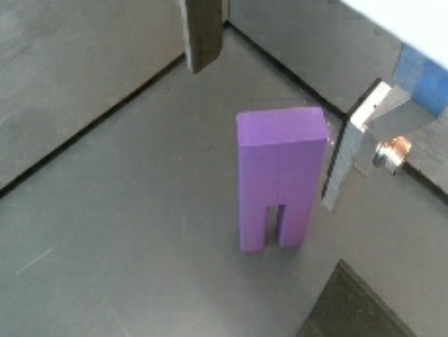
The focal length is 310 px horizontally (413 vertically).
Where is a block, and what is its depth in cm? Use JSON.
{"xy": [281, 152], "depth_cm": 17.9}
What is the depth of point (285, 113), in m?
0.184
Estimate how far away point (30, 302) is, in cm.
23.5
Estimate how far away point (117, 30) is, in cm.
30.6
